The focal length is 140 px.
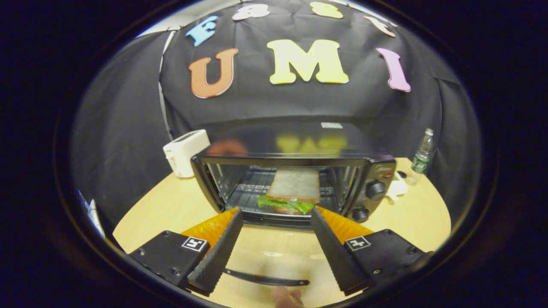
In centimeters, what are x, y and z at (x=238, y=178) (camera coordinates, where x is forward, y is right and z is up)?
(35.5, -9.8, -6.6)

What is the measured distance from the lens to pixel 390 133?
49.0 cm

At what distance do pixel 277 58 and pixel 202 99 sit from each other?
1.372 ft

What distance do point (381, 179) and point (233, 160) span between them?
23.1cm

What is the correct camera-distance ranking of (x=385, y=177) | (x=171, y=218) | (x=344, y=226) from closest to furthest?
(x=344, y=226) → (x=385, y=177) → (x=171, y=218)

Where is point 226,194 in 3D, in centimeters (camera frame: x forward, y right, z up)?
(28.8, -11.2, -9.9)

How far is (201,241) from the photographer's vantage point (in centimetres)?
6.7

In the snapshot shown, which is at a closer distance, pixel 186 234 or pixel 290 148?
pixel 186 234

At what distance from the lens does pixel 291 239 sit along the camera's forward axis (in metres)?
0.238

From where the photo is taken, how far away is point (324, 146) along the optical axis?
0.211 metres

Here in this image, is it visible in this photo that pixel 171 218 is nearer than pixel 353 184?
No

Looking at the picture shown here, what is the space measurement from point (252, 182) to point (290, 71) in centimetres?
51.6

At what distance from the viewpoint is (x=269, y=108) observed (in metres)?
0.546

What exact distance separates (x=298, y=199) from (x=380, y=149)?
19.7 cm

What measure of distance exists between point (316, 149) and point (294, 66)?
495 millimetres

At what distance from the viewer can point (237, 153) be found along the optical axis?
0.675 ft

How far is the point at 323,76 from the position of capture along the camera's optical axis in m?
0.461

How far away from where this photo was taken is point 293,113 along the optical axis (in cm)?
54.4

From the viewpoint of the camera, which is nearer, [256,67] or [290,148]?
[290,148]

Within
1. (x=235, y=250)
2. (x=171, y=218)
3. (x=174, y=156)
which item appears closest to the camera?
(x=235, y=250)

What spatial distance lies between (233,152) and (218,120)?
1.603 feet

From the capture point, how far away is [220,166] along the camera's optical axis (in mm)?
261

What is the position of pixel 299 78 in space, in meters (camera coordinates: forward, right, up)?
(0.481, 0.103, 0.370)
